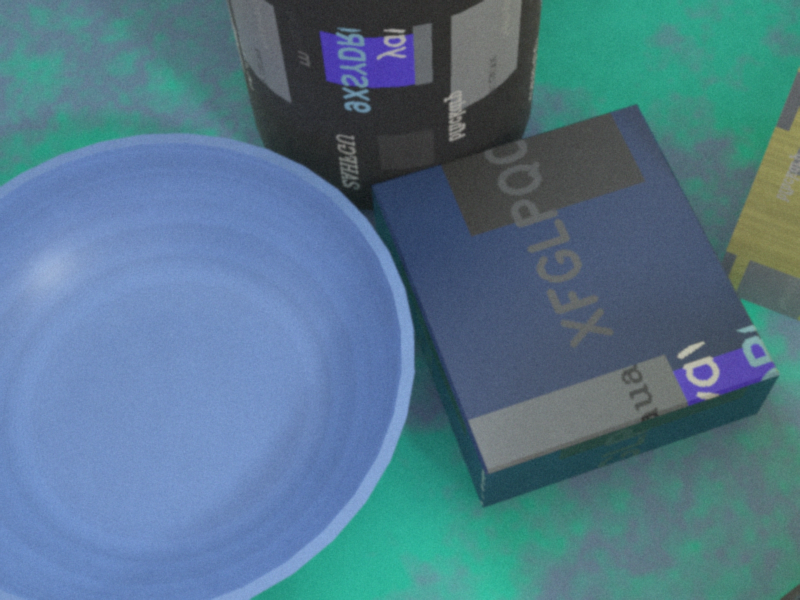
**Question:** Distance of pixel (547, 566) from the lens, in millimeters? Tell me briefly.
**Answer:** 308 millimetres.

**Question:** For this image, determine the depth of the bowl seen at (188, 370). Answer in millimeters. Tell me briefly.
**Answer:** Looks like 331 millimetres.

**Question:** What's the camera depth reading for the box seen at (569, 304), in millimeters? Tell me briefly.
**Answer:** The camera is 310 millimetres from the box seen at (569, 304).

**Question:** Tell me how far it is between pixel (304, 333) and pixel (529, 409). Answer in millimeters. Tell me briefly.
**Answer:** That's roughly 67 millimetres.

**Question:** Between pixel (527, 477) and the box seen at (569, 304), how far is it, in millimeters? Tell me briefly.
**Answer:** They're about 43 millimetres apart.

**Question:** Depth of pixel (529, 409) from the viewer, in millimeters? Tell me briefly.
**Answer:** Looks like 298 millimetres.

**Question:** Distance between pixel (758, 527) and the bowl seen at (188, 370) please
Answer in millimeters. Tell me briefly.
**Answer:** ~150 millimetres

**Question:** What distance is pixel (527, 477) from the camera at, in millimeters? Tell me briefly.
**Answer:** 305 millimetres from the camera.

